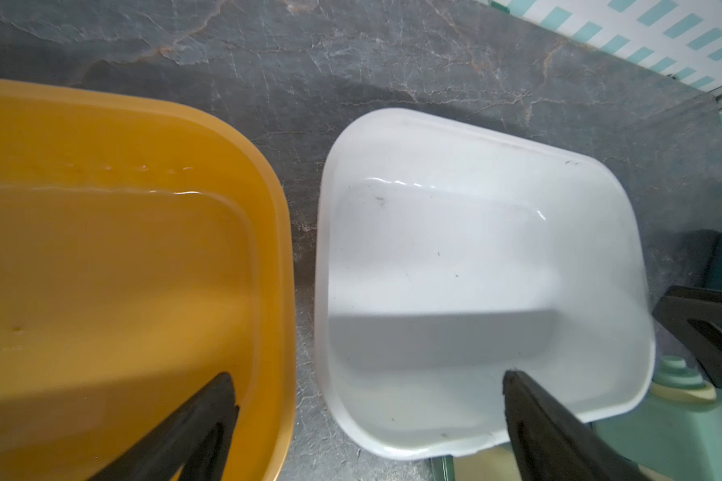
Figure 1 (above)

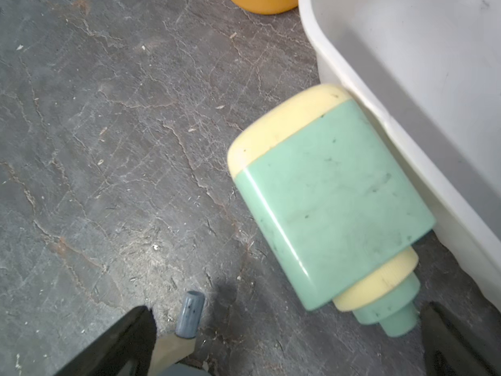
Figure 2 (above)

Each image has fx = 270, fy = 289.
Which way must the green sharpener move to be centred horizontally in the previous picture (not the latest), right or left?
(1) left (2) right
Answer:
(1)
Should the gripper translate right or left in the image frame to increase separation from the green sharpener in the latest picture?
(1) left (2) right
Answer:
(1)
